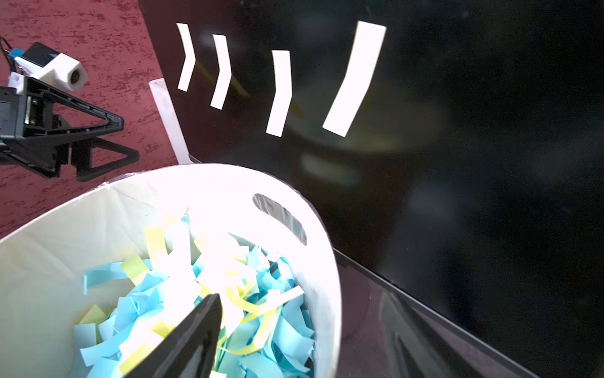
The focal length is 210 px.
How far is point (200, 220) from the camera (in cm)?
28.5
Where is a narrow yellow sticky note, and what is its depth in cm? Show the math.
Position in the image: (133, 266)
Opposite edges: (127, 259), (143, 278)
Size in the image = √((143 - 127)² + (278 - 259)²) = 25 px
Real size ≈ 2.9 cm
Depth = focal length · real size / size in the image = 210 · 2.9 / 25 = 24.4 cm
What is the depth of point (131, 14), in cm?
53.5
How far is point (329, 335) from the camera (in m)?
0.13
